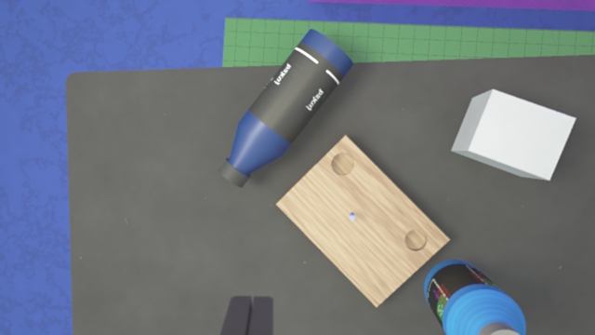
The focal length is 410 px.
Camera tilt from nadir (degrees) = 7
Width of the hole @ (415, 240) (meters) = 0.021
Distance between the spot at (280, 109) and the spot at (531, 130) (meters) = 0.212
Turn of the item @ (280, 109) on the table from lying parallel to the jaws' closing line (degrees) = 53
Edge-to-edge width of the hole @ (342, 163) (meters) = 0.022
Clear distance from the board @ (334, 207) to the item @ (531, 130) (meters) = 0.062
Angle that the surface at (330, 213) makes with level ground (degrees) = 0
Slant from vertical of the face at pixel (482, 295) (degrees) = 33
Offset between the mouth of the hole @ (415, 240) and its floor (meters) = 0.008
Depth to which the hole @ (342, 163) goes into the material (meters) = 0.009
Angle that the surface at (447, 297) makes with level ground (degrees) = 90
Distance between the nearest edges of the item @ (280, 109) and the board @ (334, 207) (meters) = 0.029
